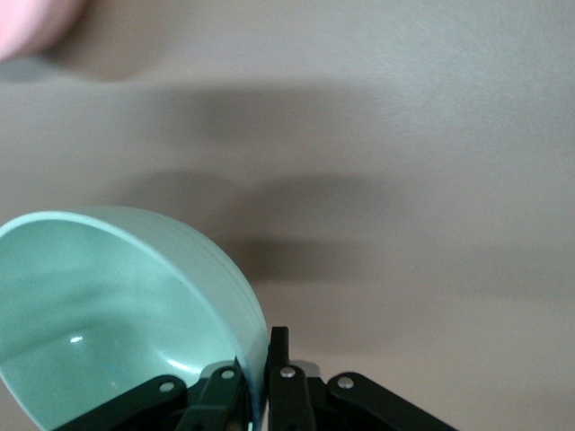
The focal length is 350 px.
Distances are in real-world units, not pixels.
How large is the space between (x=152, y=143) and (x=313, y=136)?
0.101 m

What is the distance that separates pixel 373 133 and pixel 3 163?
247mm

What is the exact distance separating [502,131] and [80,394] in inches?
10.25

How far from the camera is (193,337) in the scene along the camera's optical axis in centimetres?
18.9

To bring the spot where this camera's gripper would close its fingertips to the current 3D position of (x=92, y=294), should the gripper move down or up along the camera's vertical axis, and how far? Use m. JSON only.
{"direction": "up", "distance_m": 0.021}

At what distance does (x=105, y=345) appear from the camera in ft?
0.588

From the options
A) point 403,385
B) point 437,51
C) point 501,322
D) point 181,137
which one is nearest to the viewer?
point 437,51

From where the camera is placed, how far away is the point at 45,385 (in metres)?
0.157

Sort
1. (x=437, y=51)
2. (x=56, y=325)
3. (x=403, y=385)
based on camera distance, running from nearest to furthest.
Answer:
(x=56, y=325)
(x=437, y=51)
(x=403, y=385)

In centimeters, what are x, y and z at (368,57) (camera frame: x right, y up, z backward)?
(4.3, 8.7, -18.8)

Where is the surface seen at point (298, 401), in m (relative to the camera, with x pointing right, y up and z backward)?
(0.002, -0.051, -0.095)

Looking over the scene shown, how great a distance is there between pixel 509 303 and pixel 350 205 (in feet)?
0.416

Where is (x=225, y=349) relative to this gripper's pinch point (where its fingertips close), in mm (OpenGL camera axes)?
(-24, -11, -22)

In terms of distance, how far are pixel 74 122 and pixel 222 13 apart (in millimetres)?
117

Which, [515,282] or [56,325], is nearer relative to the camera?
[56,325]

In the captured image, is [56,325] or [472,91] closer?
[56,325]

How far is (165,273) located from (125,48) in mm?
132

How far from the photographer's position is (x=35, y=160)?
232 mm

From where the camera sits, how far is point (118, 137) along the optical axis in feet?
0.720

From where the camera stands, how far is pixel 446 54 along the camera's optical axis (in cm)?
18.4

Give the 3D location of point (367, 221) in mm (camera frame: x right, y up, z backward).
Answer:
(49, -3, -220)

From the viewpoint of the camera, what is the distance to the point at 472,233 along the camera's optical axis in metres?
0.216

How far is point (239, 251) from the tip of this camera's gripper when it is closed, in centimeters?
8.5

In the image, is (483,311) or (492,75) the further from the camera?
(483,311)

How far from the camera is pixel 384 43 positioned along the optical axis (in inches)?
7.30

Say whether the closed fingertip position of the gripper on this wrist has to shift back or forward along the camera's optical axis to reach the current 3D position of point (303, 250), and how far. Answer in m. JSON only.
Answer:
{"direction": "forward", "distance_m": 0.068}

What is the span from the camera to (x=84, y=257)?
0.533 feet
